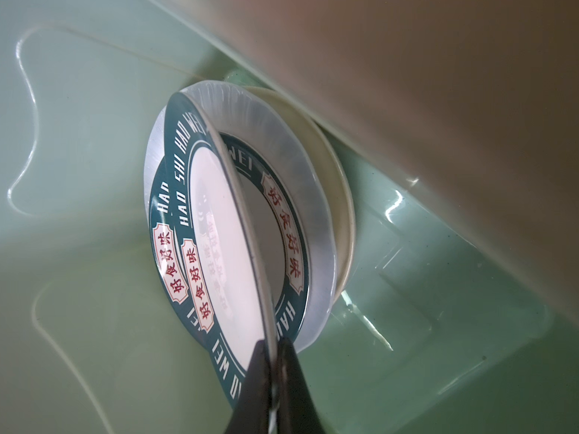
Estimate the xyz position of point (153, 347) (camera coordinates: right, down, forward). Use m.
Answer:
(-0.111, 0.099, 0.195)

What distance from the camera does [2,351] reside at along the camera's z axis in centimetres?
14.6

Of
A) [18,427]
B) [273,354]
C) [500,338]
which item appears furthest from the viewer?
[500,338]

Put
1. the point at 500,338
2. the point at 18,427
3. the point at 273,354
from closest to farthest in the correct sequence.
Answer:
the point at 273,354
the point at 18,427
the point at 500,338

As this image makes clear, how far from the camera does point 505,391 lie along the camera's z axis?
0.179m

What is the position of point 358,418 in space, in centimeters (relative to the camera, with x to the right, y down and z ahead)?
(5.9, 16.7, 23.0)

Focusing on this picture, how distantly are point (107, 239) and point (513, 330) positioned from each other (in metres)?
0.321

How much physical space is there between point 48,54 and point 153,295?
0.598 feet

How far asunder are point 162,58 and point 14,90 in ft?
0.314

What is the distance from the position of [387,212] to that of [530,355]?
11.6 centimetres

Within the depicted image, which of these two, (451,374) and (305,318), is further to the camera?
(451,374)

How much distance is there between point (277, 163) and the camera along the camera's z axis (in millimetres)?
153

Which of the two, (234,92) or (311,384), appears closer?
(234,92)

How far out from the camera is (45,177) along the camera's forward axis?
17.4cm

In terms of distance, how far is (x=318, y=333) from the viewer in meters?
0.166

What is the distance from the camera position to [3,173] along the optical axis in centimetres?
15.5

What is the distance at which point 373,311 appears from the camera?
0.211 m

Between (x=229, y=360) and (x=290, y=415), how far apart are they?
0.111 m

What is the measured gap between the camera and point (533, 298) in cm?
16.6

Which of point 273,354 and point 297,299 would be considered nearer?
point 273,354

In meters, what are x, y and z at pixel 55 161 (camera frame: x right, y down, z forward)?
(-0.178, -0.039, 0.174)

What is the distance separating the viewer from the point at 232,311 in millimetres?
148

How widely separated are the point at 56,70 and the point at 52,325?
0.539 ft
